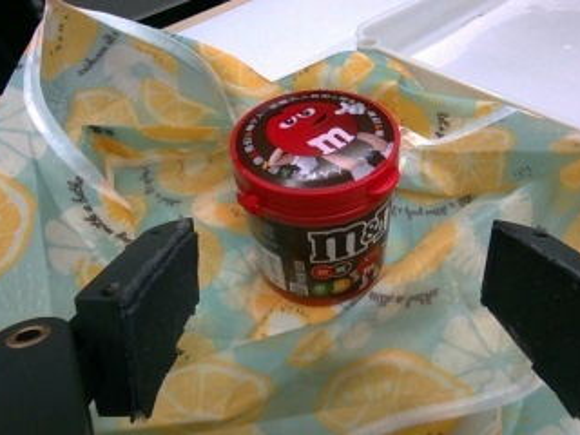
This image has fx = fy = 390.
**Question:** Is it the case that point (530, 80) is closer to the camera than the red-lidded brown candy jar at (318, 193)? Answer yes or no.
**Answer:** No

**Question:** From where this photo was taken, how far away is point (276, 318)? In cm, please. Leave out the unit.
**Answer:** 18.1

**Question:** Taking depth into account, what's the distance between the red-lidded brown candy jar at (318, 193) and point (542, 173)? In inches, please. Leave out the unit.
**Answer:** 3.8

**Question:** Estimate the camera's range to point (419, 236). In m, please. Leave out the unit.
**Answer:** 0.197

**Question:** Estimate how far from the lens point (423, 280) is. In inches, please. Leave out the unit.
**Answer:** 5.4

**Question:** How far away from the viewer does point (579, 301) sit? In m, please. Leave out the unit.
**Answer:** 0.067

